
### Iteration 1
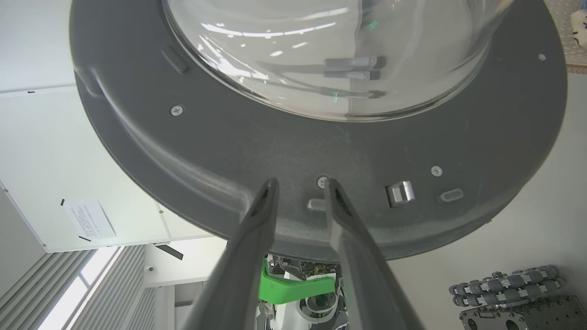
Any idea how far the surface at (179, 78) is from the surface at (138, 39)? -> 4.4 centimeters
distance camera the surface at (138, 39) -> 16.6 centimeters

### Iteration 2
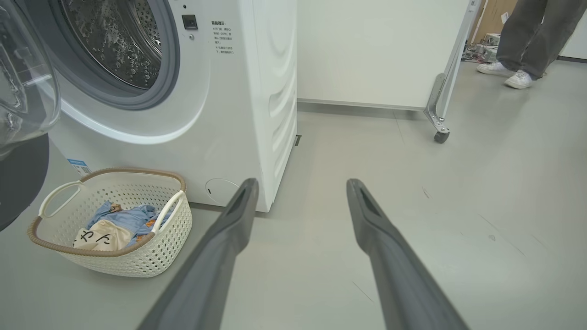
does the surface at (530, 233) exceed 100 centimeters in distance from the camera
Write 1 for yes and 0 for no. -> 0
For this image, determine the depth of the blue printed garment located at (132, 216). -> 55.8 centimeters
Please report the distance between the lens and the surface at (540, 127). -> 103.7 centimeters
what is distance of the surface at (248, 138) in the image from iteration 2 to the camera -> 46.6 centimeters
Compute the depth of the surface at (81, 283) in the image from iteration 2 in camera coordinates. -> 50.0 centimeters
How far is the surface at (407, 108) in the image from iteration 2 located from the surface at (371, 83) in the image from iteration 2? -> 21.2 centimeters
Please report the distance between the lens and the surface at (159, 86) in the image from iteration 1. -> 16.5 centimeters
